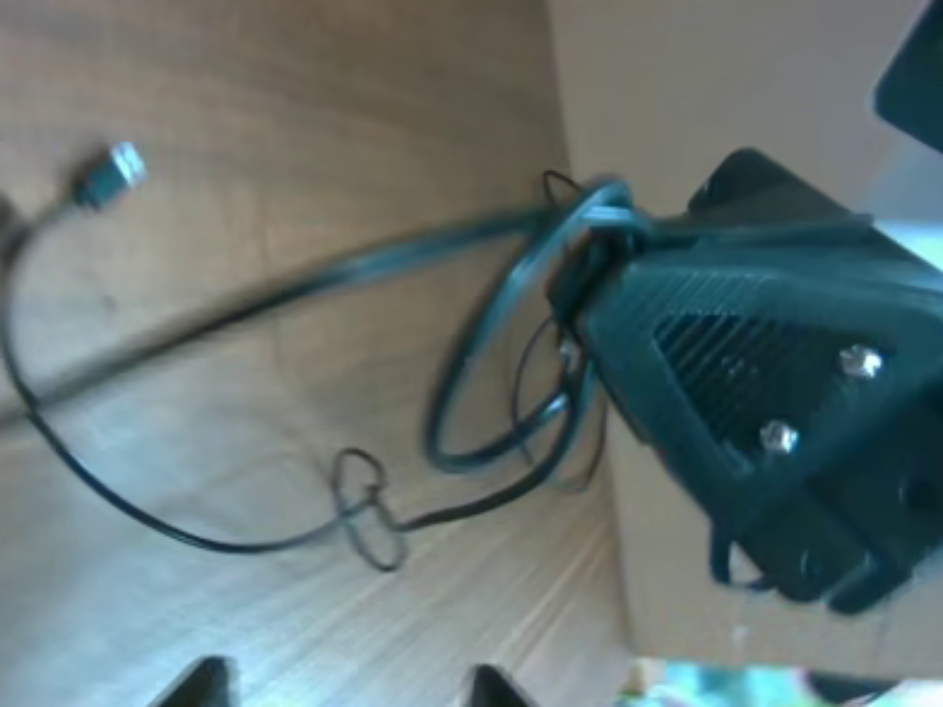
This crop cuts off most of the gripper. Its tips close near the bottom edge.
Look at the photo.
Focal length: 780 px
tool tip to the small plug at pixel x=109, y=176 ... 26.1 centimeters
